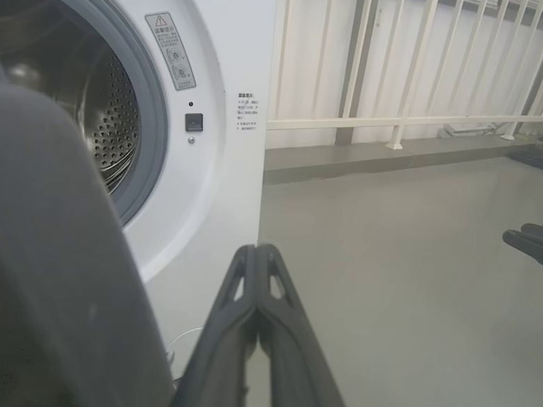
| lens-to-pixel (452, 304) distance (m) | 0.88 |
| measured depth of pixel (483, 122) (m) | 1.96 |
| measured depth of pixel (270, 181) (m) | 1.42 |
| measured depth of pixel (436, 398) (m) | 0.64 |
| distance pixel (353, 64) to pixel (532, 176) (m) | 1.20 |
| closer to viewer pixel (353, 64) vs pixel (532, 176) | pixel (353, 64) |
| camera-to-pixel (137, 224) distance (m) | 0.43 |
